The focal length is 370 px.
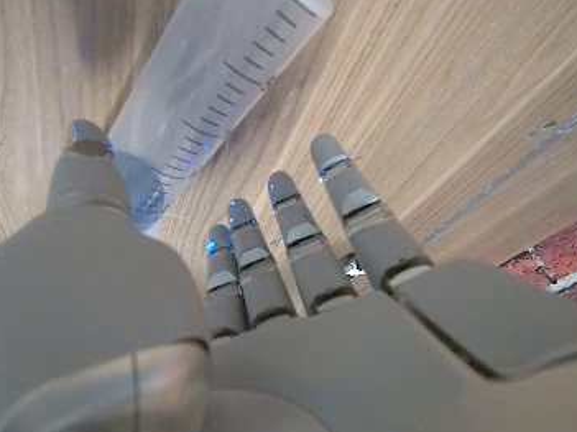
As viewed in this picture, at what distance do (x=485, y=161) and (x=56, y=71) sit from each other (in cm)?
35.2

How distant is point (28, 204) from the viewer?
21.7 centimetres

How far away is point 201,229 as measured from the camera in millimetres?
313

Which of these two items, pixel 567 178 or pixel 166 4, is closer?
pixel 166 4

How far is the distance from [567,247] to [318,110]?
1.885 feet

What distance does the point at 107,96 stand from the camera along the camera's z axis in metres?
0.178

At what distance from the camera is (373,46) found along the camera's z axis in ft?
0.717

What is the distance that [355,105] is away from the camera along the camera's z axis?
252mm

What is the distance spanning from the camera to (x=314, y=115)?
0.247 meters

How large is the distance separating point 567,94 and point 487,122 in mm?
57

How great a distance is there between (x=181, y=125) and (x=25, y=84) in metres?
0.081

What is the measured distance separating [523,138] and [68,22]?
1.171ft

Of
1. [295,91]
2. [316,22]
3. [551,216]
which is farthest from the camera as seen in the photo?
[551,216]

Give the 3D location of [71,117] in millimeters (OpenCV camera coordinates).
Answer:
(-116, -49, 180)

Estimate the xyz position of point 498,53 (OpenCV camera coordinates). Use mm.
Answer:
(125, -91, 258)

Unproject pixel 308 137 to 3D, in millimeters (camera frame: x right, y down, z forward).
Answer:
(11, -49, 261)

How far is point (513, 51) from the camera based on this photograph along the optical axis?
262 mm

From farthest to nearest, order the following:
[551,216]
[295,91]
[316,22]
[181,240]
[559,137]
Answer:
[551,216] > [559,137] > [181,240] > [295,91] > [316,22]

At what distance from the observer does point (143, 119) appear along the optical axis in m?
0.162

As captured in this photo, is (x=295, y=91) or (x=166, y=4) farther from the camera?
(x=295, y=91)

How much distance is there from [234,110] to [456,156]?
0.824 ft

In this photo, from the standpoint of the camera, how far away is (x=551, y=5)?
24.1 cm

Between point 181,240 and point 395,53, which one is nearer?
point 395,53
